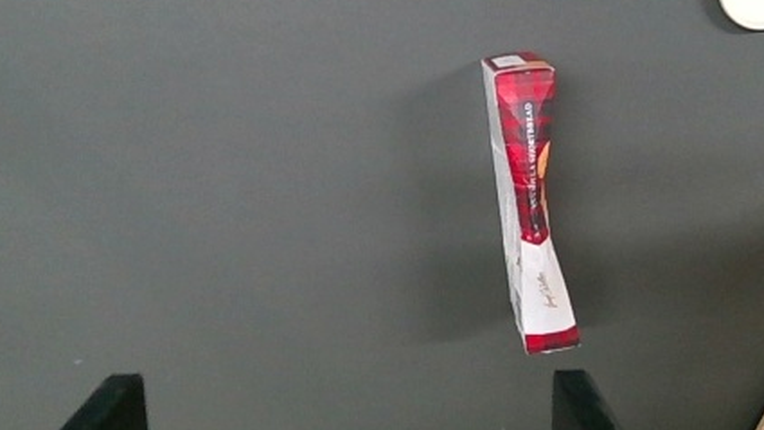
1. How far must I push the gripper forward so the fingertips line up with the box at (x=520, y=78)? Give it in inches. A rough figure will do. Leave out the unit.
12
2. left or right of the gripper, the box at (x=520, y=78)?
right
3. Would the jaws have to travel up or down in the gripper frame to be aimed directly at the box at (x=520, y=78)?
up
